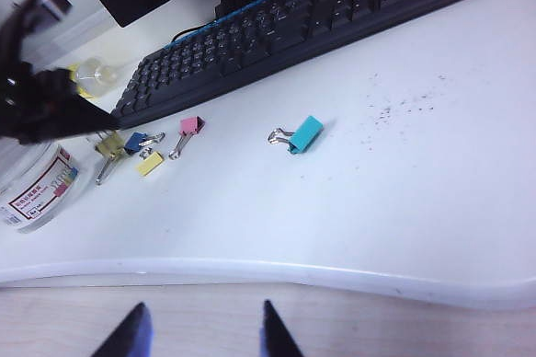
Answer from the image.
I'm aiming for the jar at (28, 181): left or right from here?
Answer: left
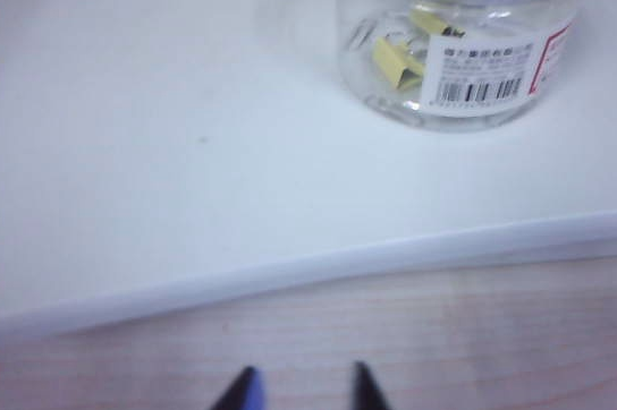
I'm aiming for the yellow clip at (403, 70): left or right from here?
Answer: right
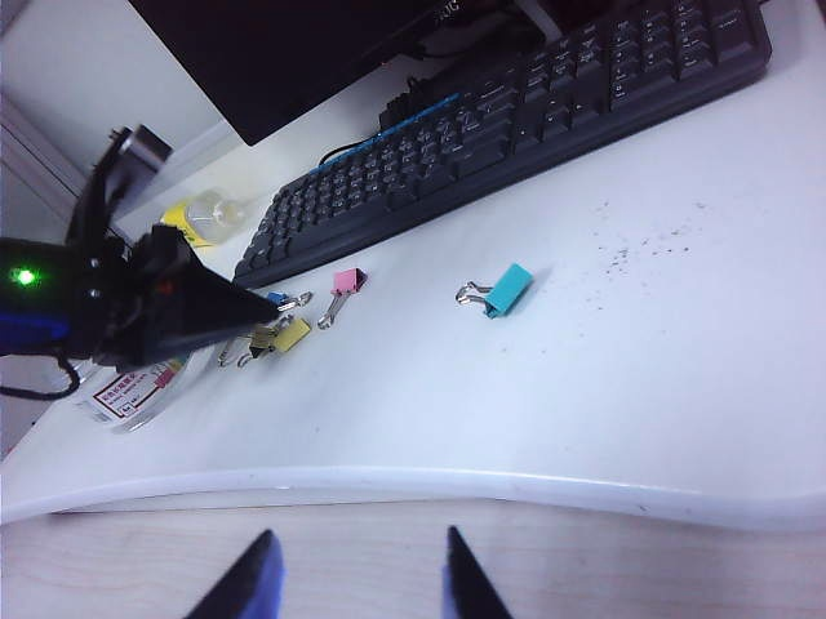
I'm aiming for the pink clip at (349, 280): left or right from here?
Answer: left
